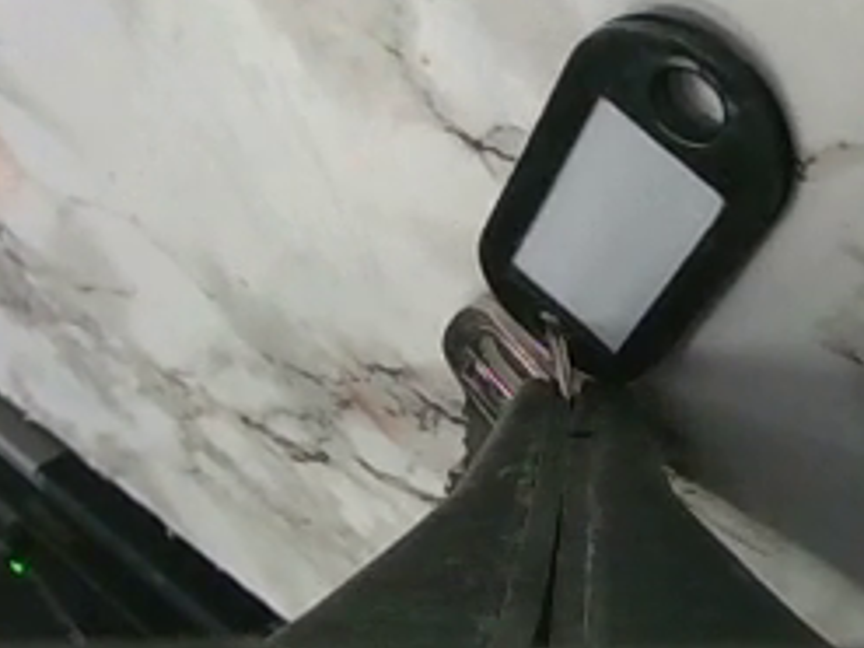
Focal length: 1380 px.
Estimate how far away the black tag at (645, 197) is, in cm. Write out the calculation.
Actual size ≈ 2.4 cm
Edges: (538, 117), (740, 268)
Size in pixels = √((740 − 538)² + (268 − 117)²) = 252 px
Distance from the camera = focal length × actual size ÷ size in pixels = 1380 × 2.4 ÷ 252 = 13.1 cm
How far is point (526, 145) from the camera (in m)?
0.131
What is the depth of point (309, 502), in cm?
24.2
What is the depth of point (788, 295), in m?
0.121
